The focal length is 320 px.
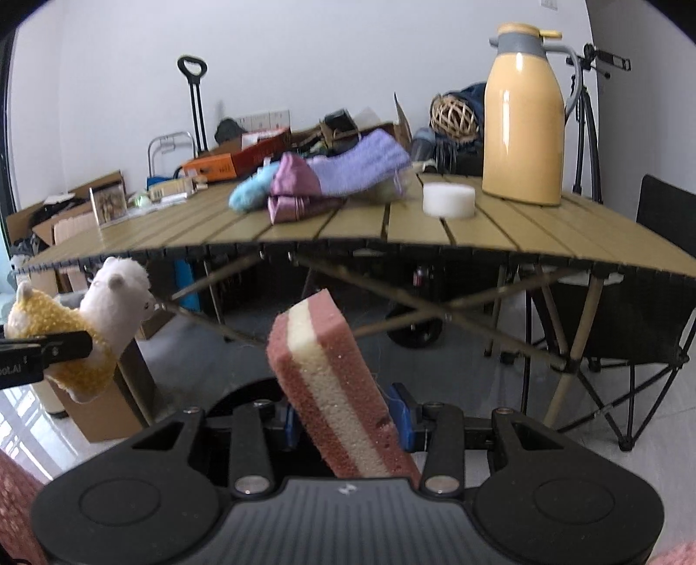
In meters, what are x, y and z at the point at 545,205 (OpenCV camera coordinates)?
(0.310, -0.170, 0.425)

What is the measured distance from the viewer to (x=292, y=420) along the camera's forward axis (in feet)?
0.324

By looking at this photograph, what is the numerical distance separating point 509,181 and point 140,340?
1257 mm

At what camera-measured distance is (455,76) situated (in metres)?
1.006

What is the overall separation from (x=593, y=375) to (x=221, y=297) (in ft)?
3.934

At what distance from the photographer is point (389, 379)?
0.843 metres

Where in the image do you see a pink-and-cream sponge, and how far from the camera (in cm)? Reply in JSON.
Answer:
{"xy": [331, 383], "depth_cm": 10.3}

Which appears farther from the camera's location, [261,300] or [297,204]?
[261,300]

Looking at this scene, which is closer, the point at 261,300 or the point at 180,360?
the point at 180,360

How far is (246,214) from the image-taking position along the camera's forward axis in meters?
0.393

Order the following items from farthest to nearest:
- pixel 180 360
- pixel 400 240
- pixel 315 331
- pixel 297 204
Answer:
pixel 180 360, pixel 297 204, pixel 400 240, pixel 315 331

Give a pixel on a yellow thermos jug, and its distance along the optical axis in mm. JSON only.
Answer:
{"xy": [524, 117], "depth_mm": 369}

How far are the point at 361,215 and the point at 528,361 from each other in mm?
557

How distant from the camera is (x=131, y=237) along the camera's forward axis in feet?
1.245

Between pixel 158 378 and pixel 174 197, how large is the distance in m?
0.549

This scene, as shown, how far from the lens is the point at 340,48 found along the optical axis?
3.306 feet

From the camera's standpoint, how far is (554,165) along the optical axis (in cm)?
39.4

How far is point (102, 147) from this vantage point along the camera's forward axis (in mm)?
1246

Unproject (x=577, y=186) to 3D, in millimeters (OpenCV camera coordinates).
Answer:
(854, -474, 920)
